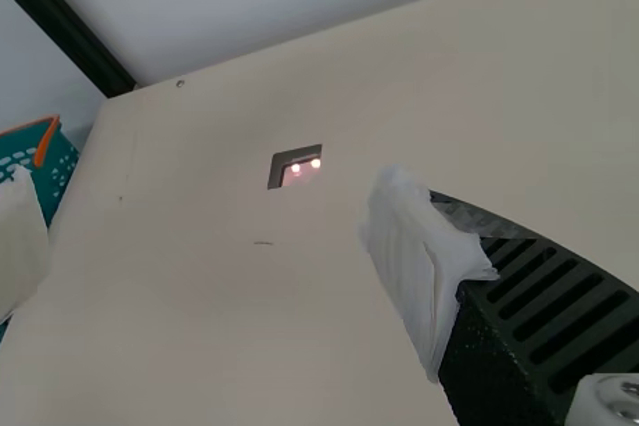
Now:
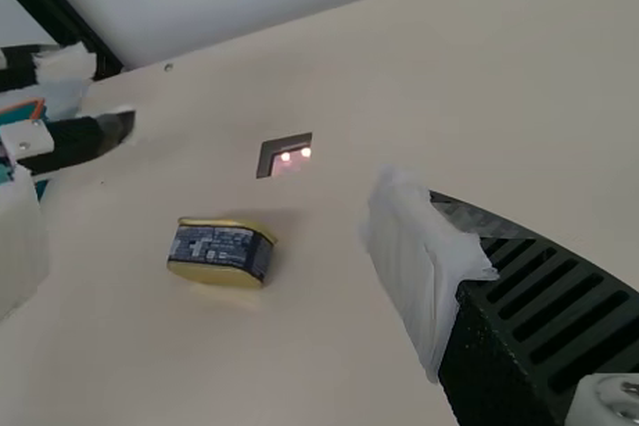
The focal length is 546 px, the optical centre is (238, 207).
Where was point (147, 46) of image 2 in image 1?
[159, 63]
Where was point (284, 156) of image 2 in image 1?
[295, 167]
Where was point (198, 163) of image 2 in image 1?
[210, 174]
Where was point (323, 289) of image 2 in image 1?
[334, 295]
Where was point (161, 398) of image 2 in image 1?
[175, 405]
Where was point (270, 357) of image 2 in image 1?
[282, 362]
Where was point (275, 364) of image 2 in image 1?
[287, 369]
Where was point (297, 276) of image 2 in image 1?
[308, 283]
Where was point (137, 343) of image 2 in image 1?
[151, 351]
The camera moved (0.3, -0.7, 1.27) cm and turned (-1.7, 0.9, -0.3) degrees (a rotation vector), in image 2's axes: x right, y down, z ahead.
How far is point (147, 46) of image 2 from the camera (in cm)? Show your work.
Match in image 1: (159, 63)
Lens distortion: small
Without the rotation = (159, 63) rotated by (1.7, -0.9, 0.3) degrees = (150, 45)
Shift in x = 150 - 147 = 3 px, too small to triangulate
Depth ≈ 86.0 cm
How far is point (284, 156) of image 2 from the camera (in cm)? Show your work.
Match in image 1: (295, 167)
Lens distortion: small
Without the rotation = (295, 167) rotated by (1.7, -0.9, 0.3) degrees = (287, 151)
Shift in y = 151 - 156 = -5 px, too small to triangulate
Depth ≈ 59.0 cm
